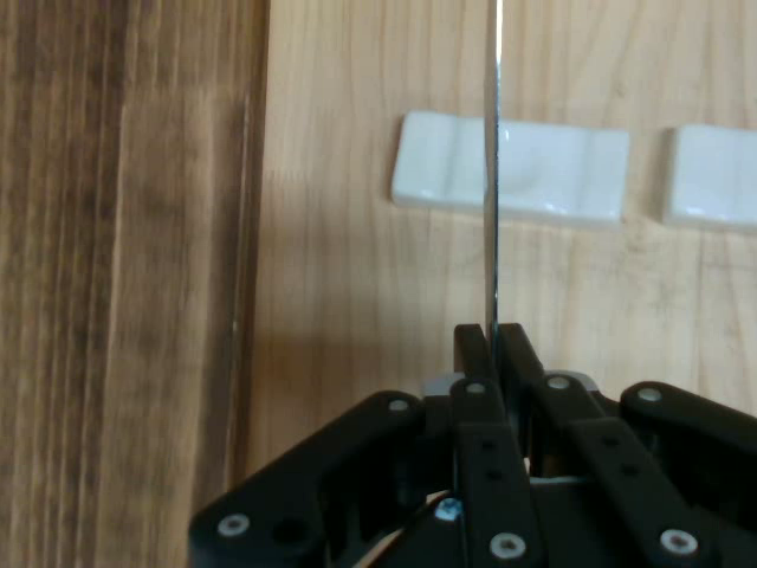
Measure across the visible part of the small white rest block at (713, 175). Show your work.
True size ~ 4.3 cm
Edge pixels: (711, 225), (716, 127)
Size in pixels = sqrt((716 - 711)**2 + (225 - 127)**2) = 98 px
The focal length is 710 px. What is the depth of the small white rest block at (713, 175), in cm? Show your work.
Depth = focal length * true size / size in pixels = 710 * 4.3 / 98 = 31.2 cm
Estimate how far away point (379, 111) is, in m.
0.351
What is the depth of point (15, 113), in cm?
27.2
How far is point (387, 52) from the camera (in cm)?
35.2
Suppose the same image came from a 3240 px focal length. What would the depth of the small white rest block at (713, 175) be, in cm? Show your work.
Depth = focal length * true size / size in pixels = 3240 * 4.3 / 98 = 142.2 cm
